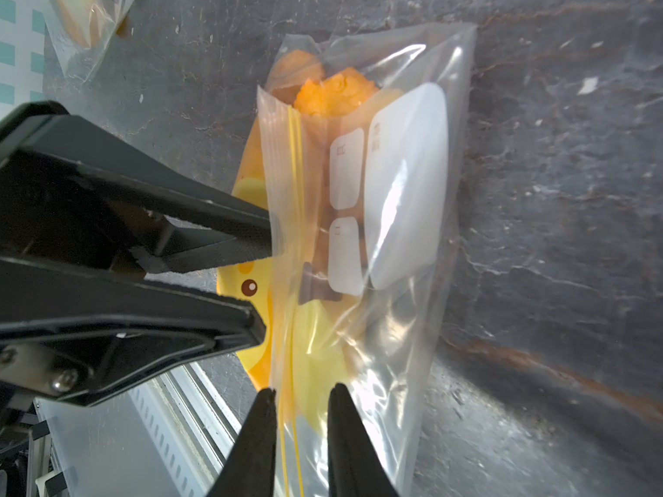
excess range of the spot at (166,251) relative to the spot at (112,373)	0.03 m
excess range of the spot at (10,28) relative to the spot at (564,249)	0.30 m
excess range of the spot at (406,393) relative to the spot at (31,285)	0.08 m
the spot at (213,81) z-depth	0.19 m
